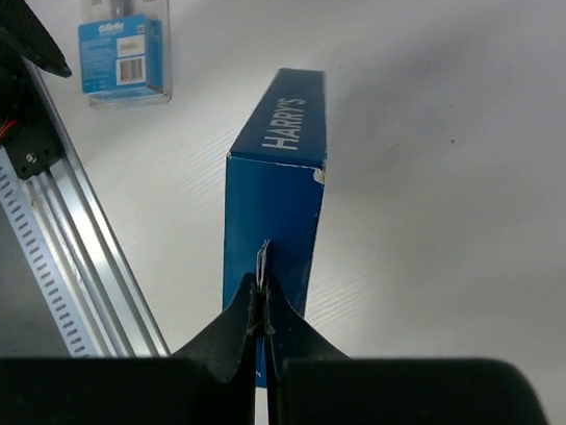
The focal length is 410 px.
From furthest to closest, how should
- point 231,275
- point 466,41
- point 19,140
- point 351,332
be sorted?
1. point 19,140
2. point 351,332
3. point 466,41
4. point 231,275

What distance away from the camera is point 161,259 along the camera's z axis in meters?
0.43

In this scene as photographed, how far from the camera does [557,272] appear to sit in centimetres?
32.9

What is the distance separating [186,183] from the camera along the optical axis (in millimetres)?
415

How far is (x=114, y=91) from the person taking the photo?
0.41 meters

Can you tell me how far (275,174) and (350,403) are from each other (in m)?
0.11

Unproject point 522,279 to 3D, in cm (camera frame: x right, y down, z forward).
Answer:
(19.6, 5.5, 33.7)

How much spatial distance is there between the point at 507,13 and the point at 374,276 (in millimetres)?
236

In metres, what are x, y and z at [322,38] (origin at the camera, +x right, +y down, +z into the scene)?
(0.034, -0.155, 0.367)

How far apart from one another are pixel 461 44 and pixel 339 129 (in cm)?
11.6

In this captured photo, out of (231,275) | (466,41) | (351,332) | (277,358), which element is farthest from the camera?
(351,332)

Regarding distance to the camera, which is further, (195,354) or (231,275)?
(231,275)

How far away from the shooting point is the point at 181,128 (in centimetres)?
41.2

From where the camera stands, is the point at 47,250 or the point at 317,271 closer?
the point at 317,271

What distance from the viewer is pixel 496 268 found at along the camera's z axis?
0.34 meters

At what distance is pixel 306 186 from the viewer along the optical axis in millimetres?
137

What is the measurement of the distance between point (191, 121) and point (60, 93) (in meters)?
0.17

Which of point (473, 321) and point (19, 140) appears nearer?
point (473, 321)

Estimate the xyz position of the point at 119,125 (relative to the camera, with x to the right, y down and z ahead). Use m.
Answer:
(-0.177, -0.094, 0.433)

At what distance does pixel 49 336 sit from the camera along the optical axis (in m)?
0.48

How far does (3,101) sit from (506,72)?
19.41 inches

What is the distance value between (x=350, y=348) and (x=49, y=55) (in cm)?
34.1

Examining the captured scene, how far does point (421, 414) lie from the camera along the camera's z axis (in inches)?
1.23
